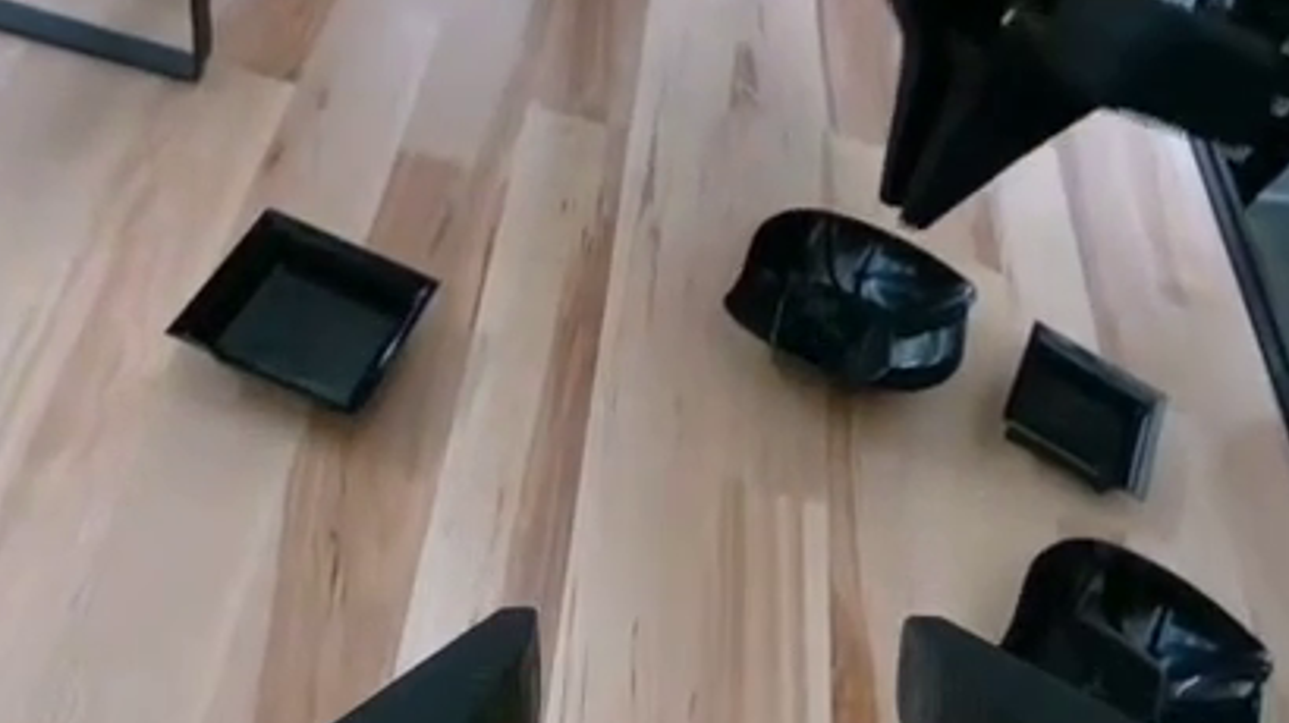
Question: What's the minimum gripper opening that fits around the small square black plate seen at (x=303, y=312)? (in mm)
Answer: Approximately 59 millimetres.

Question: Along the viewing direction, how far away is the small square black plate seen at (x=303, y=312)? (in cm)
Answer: Approximately 33.0 centimetres.

